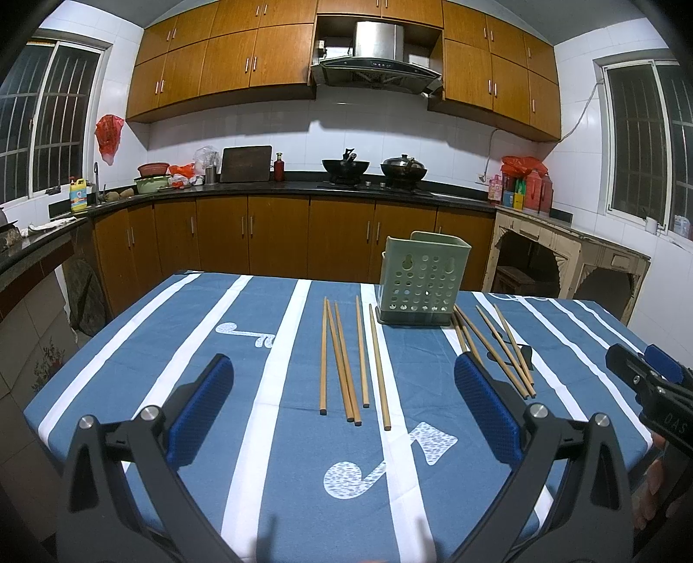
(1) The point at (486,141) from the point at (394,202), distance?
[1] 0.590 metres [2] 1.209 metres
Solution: 2
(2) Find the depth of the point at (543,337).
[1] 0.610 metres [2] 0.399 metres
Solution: 2
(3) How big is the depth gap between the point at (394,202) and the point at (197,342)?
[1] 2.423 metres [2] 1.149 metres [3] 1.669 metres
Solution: 2
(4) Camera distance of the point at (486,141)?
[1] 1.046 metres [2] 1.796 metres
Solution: 2
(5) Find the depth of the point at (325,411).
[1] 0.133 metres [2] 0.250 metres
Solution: 2
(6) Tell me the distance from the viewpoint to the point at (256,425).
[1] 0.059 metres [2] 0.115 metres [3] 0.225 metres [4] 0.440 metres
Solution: 3
